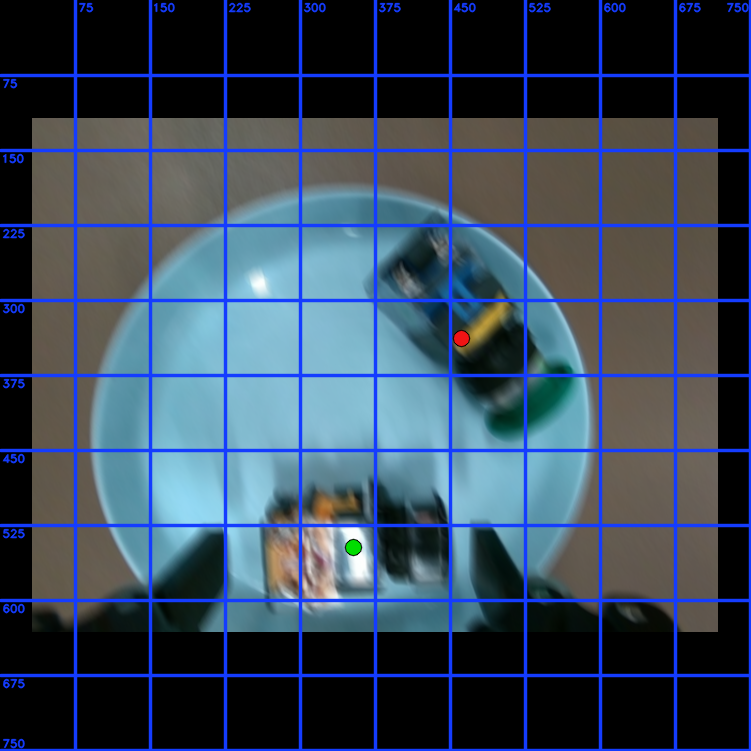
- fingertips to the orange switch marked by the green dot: 1.8 centimeters
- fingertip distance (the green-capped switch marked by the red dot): 8.9 centimeters
